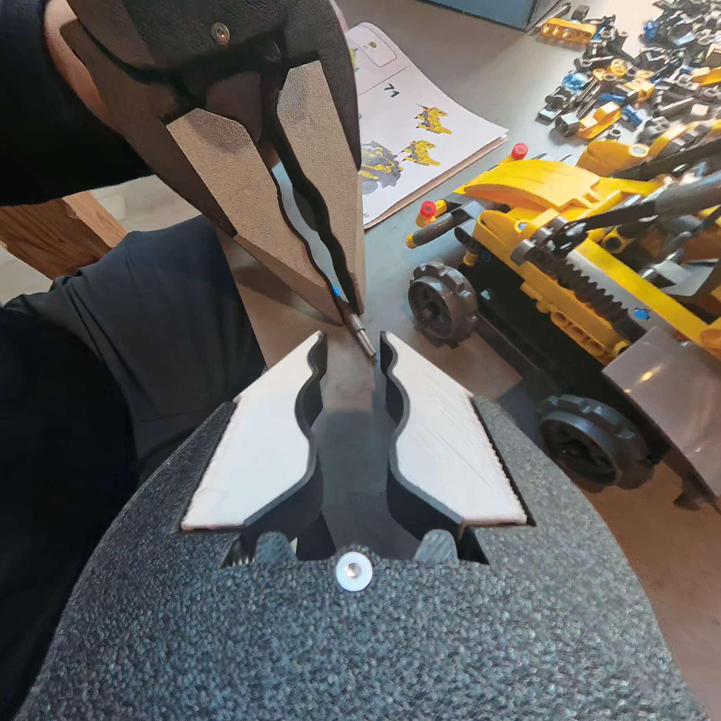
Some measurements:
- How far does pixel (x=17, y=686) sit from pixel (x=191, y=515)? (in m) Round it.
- Around 0.23 m.
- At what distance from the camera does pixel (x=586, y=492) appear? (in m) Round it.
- Around 0.13 m.
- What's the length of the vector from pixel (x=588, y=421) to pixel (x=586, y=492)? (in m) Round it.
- Around 0.04 m.
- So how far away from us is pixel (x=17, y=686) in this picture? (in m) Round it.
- Around 0.16 m.
